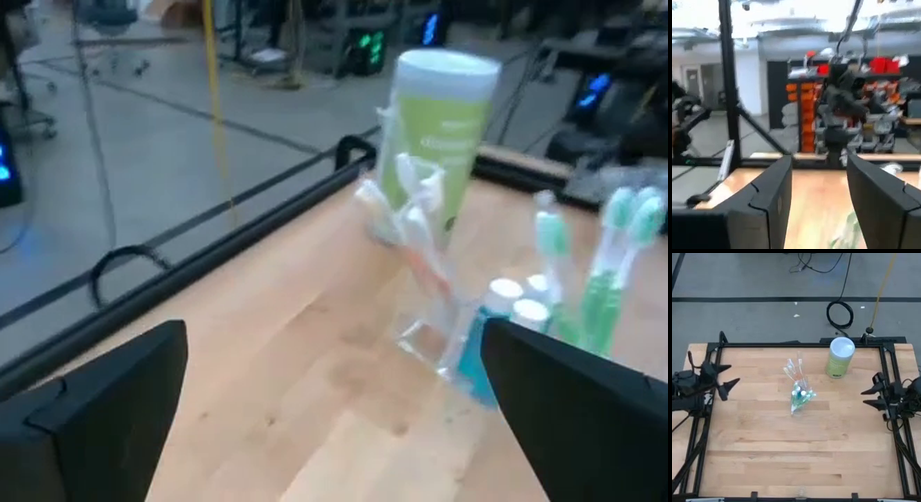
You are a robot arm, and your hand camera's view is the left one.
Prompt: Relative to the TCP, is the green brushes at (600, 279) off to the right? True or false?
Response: true

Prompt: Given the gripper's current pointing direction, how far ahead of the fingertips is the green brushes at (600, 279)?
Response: around 20.3 cm

